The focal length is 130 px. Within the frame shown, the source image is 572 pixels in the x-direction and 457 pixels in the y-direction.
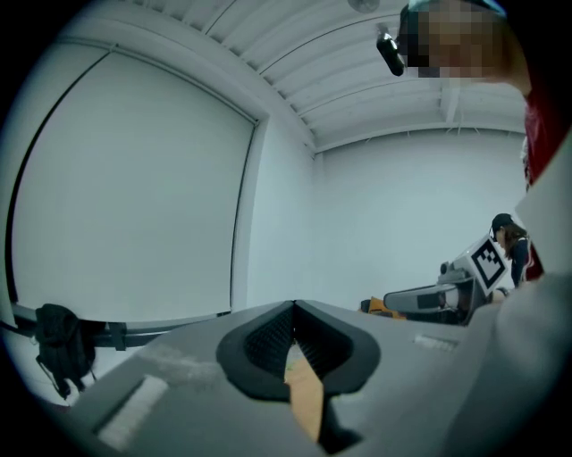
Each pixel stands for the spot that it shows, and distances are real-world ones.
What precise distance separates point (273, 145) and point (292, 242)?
103.5 centimetres

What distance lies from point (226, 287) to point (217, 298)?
112 mm

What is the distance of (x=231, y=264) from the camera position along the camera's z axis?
3.480ft

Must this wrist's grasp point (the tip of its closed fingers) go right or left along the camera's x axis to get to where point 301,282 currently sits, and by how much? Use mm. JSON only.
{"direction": "right", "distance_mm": 144}

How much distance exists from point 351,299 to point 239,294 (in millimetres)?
1249

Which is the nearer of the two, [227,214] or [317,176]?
[227,214]

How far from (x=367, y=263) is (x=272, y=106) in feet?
6.76

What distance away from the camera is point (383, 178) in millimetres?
1393

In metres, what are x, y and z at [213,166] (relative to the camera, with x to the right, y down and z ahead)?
(-0.605, -0.508, 0.945)

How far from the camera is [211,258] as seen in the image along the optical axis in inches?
36.33

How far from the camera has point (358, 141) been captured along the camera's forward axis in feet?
5.31

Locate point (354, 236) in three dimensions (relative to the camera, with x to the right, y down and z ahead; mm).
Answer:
(791, 91, 1526)

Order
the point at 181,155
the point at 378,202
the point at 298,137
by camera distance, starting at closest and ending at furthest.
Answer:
the point at 181,155, the point at 378,202, the point at 298,137

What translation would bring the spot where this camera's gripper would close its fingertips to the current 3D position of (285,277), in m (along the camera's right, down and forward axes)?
(-0.037, 0.416, 1.169)

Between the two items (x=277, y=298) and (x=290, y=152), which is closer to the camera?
(x=277, y=298)

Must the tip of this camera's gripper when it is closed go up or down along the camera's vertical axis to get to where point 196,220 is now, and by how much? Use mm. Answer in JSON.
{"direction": "up", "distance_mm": 114}

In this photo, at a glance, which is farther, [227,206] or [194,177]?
[227,206]

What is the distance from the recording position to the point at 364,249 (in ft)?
4.71

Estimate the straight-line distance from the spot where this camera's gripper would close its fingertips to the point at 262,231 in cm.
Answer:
100.2

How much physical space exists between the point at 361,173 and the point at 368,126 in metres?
0.66

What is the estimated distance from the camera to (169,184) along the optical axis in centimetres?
69.5

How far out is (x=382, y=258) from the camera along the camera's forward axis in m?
1.31

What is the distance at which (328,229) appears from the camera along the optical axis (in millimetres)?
1725

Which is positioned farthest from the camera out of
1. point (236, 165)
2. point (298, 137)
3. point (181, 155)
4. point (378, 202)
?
point (298, 137)

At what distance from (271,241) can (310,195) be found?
956 mm

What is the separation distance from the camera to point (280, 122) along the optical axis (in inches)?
52.77

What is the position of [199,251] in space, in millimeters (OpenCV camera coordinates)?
(-634, 156, 857)
